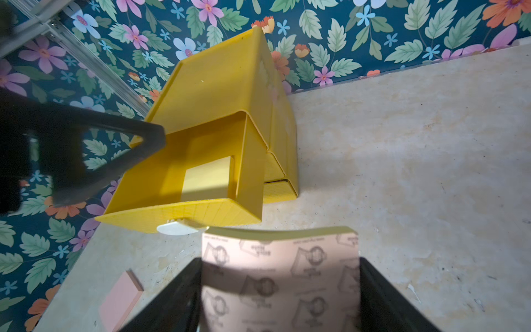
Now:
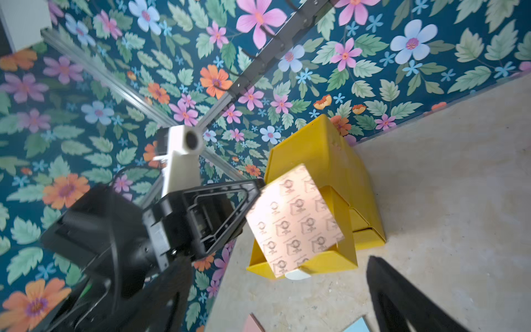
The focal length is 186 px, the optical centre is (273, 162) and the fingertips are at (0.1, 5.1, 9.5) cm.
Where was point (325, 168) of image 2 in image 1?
[245, 90]
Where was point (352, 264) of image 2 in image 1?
[254, 218]
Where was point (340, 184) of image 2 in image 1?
[261, 119]
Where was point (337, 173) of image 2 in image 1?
[259, 104]
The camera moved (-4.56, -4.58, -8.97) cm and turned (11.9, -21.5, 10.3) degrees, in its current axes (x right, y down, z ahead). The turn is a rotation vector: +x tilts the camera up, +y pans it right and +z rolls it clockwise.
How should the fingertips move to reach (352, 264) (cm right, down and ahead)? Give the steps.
Match in image 1: (254, 218)
Lens distortion: small
Without the rotation = (254, 218) rotated by (-11.9, 21.5, -10.3) degrees = (343, 264)
Disparity in x = 343 − 352 = -9 px, too small to triangulate
Estimated depth ≈ 26.0 cm
Right of the camera ≈ 11.0 cm
Down from the camera ≈ 13.5 cm
Offset = (right, down, depth) − fingertips = (11.0, 13.5, 26.0) − (0.1, 5.1, 9.5) = (10.9, 8.4, 16.5) cm
Is that point where the fingertips would close? no
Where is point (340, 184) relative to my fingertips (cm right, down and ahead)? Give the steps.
Match in image 1: (261, 119)
Lens distortion: small, but non-square pixels can throw off triangulation
Estimated depth ≈ 33.0 cm
Right of the camera ≈ 11.8 cm
Down from the camera ≈ 3.7 cm
Offset = (right, down, depth) − fingertips = (11.8, 3.7, 33.0) − (0.1, 5.1, 9.5) = (11.7, -1.4, 23.5) cm
Is that point where the fingertips would close? no
